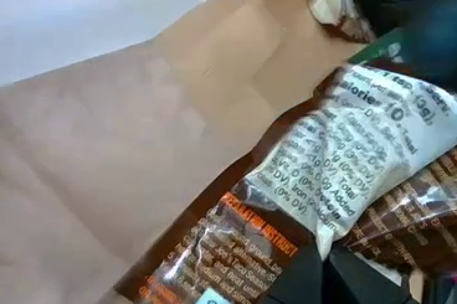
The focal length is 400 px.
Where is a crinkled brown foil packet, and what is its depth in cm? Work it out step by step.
Position in the image: (391, 171)
Edge pixels: (328, 78), (380, 263)
Apparent size = √((380 - 328)² + (263 - 78)²) = 192 px
Physical size ≈ 5.6 cm
Depth = focal length · physical size / apparent size = 400 · 5.6 / 192 = 11.7 cm
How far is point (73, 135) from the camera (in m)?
0.21
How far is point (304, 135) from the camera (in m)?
0.11
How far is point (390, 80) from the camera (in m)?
0.11
